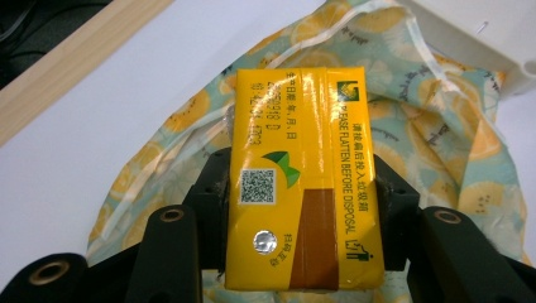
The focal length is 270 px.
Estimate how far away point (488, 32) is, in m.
0.255
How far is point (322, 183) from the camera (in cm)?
7.9
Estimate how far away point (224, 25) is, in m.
0.287
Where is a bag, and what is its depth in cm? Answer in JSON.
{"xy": [443, 138], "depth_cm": 19.1}
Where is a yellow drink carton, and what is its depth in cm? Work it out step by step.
Location: (304, 176)
Edges: (301, 68), (304, 287)
Apparent size = sqrt((304 - 301)^2 + (287 - 68)^2) = 219 px
Actual size ≈ 6.6 cm
Depth = focal length * actual size / apparent size = 270 * 6.6 / 219 = 8.1 cm
